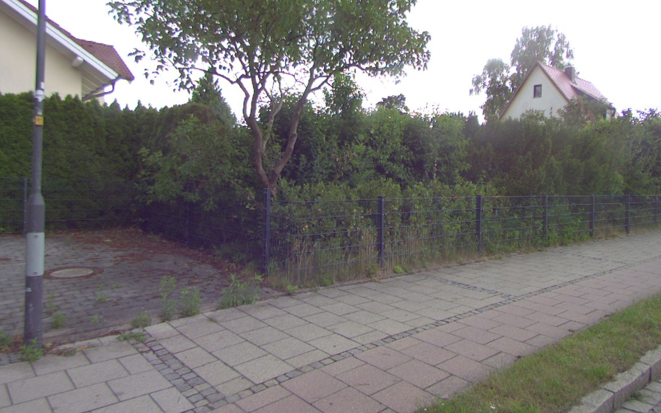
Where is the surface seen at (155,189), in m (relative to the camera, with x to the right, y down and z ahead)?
(-2.51, -0.24, 6.64)

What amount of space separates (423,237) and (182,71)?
442 centimetres

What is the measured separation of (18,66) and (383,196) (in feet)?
38.9

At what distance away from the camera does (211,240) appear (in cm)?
799

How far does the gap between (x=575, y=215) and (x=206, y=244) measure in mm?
8285

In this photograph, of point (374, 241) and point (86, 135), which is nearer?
point (374, 241)

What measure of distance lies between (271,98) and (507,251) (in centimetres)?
515

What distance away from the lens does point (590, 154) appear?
12.4 meters

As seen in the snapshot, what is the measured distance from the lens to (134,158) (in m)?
10.6

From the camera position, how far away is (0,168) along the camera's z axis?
879cm

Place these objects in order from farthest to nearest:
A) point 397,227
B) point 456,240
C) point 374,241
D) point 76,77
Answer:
point 76,77, point 456,240, point 397,227, point 374,241

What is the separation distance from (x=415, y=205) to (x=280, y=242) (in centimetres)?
280

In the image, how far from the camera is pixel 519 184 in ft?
32.6

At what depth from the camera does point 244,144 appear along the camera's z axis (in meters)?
8.20

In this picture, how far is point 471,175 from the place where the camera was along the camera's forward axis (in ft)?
36.0

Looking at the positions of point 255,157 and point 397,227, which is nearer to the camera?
point 397,227

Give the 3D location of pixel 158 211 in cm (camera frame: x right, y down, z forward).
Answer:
(-351, 9, 947)

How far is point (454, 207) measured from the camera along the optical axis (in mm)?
8457

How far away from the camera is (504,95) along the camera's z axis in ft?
154

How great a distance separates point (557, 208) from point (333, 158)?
18.0 ft

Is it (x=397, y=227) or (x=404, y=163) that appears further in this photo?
(x=404, y=163)

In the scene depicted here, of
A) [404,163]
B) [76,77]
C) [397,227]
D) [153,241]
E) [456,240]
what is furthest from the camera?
[76,77]

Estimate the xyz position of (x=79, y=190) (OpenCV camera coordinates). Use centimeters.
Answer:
(-524, -32, 967)
